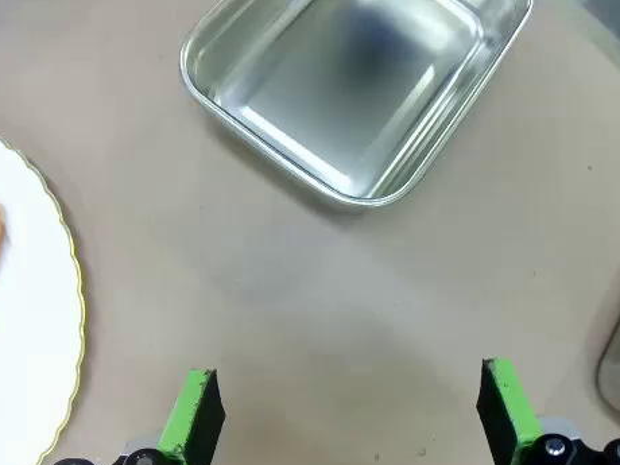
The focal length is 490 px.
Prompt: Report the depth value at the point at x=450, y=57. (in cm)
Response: 28.6 cm

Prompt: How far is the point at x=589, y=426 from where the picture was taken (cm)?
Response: 25.9 cm

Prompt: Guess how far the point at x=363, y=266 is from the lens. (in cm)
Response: 26.2 cm

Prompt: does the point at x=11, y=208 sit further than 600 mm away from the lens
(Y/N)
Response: N

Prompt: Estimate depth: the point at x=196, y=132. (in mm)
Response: 265 mm

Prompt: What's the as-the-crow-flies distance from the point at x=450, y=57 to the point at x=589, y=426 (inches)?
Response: 10.0 in

